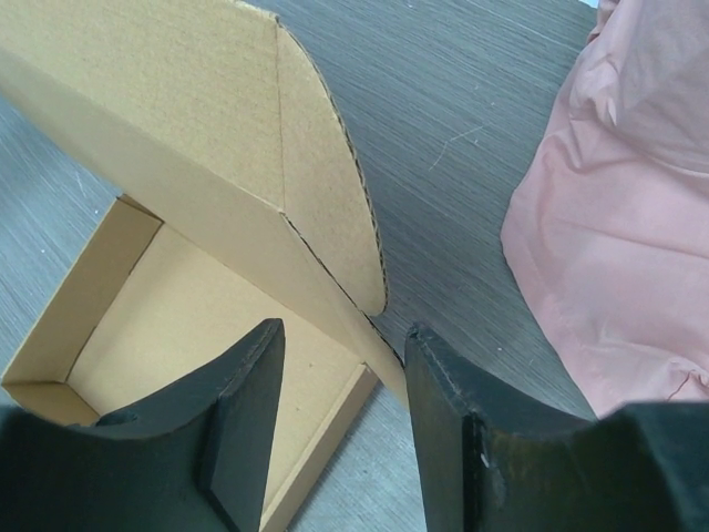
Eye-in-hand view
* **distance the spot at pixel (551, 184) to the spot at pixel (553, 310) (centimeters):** 9.4
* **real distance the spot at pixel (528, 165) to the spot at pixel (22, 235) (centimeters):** 51.3
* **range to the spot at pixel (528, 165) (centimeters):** 37.5
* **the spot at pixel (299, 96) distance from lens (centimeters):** 10.6
